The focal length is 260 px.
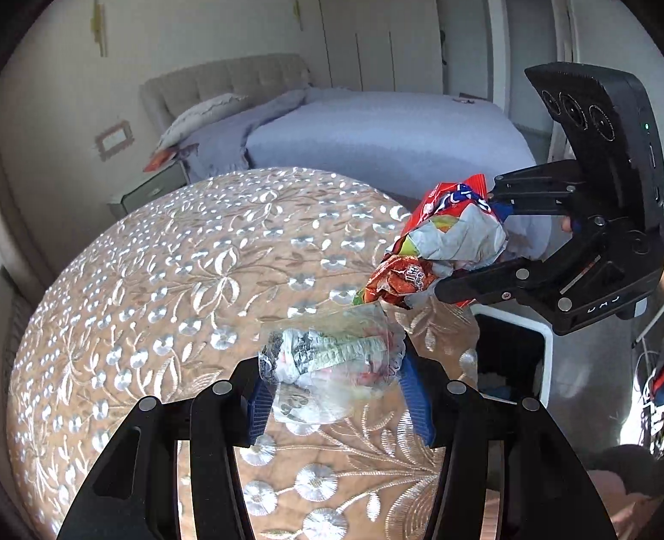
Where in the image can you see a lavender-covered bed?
(378, 134)

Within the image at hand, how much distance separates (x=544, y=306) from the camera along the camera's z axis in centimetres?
8.9

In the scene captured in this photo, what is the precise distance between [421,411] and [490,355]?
0.607 m

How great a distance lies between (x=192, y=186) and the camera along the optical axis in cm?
53.5

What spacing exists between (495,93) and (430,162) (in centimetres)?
274.7

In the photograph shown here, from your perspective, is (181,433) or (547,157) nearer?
(181,433)

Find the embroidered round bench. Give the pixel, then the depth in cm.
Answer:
(164, 288), 26.4 cm

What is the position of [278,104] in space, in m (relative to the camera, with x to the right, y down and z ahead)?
(-0.369, -1.134, 1.527)

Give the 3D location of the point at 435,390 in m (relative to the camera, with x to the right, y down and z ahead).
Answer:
(0.033, 0.039, 0.074)

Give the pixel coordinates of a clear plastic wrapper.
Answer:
(327,365)

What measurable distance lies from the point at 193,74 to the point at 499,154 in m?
2.043

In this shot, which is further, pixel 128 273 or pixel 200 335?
pixel 128 273

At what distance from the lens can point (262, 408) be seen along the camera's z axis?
80mm

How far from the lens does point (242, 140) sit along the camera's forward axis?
42.78 inches

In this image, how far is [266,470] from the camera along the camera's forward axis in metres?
0.123

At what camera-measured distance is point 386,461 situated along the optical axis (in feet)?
0.392

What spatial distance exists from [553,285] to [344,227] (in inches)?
9.27

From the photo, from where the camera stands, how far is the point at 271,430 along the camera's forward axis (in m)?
0.144

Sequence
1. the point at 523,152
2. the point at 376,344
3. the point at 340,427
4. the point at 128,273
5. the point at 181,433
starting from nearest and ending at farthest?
the point at 181,433, the point at 376,344, the point at 340,427, the point at 128,273, the point at 523,152

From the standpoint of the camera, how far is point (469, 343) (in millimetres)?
166
